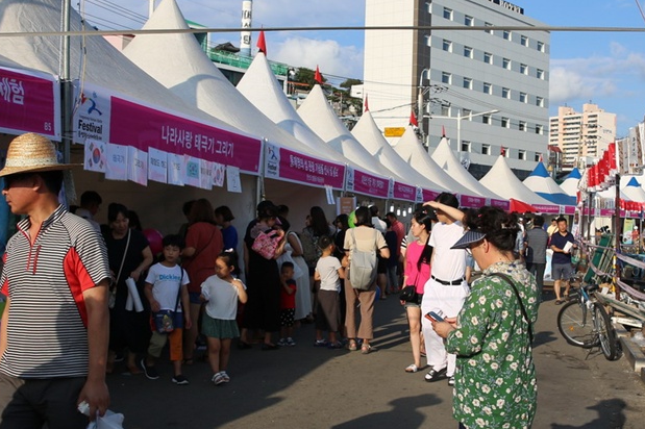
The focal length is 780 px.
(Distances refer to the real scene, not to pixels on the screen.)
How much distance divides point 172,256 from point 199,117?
2593mm

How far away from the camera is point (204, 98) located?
462 inches

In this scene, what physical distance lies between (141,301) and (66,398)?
14.8ft

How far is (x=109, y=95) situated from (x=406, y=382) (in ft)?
13.9

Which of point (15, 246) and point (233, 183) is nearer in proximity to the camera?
point (15, 246)

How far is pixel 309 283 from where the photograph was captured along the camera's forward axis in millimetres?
11789

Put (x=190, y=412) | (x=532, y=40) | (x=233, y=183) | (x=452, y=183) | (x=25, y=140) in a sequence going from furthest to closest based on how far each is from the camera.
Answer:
(x=532, y=40)
(x=452, y=183)
(x=233, y=183)
(x=190, y=412)
(x=25, y=140)

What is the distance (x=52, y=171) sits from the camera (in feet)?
11.7

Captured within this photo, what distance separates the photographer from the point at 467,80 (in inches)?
2688

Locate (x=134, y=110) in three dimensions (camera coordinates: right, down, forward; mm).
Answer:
(-1931, -1076, 8148)

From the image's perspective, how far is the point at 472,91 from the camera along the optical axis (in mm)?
68867

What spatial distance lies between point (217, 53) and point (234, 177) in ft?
153

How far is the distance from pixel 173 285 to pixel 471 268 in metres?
3.30

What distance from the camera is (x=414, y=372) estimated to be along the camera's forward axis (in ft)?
28.8

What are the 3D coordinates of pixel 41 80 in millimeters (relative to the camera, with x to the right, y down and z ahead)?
(-2403, -1151, 6798)

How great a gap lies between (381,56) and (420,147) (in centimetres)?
4041

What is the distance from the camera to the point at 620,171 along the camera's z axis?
15.2 metres

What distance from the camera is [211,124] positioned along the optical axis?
9885mm

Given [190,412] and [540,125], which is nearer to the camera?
[190,412]

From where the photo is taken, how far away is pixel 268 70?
54.3ft

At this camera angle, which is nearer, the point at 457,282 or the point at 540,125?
the point at 457,282

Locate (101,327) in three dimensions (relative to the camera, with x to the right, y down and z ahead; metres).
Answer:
(-0.96, 0.49, 3.44)

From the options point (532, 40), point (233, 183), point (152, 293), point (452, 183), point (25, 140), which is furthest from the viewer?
point (532, 40)
